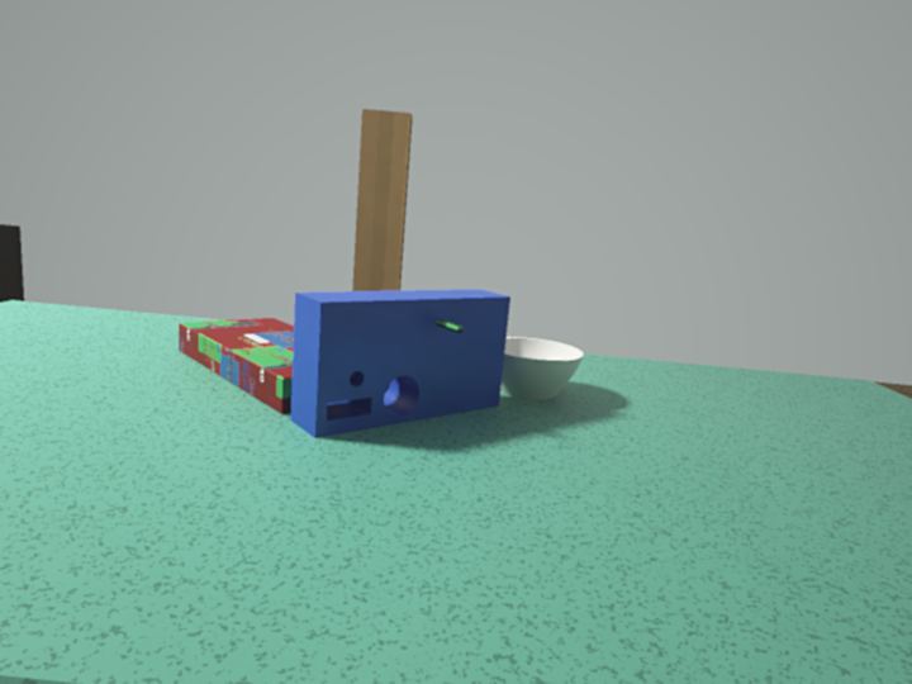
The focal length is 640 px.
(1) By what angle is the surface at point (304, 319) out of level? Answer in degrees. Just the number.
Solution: 90
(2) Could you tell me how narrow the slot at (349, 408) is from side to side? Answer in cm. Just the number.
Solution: 1
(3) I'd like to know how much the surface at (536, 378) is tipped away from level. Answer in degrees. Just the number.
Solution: 65
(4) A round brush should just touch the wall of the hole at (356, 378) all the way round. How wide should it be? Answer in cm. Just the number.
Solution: 1
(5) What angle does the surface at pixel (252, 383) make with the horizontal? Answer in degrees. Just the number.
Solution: 90
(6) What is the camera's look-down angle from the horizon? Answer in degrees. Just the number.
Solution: 12
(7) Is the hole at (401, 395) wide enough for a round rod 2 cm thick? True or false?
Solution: True.
